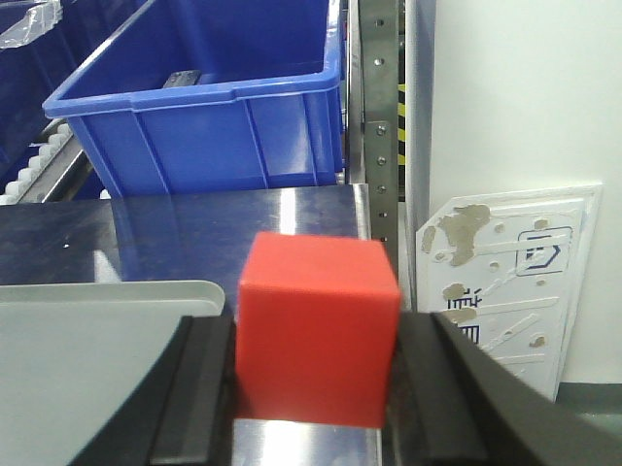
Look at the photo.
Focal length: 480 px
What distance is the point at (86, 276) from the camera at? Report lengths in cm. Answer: I'd estimate 49.7 cm.
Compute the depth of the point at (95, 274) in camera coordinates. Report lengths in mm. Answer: The point at (95, 274) sits about 498 mm away.
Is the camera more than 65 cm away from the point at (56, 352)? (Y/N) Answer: N
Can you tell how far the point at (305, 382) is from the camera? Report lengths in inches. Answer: That's 4.0 in.
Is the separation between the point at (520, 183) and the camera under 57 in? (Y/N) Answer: Y
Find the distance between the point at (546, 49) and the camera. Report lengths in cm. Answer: The point at (546, 49) sits about 71.0 cm away.
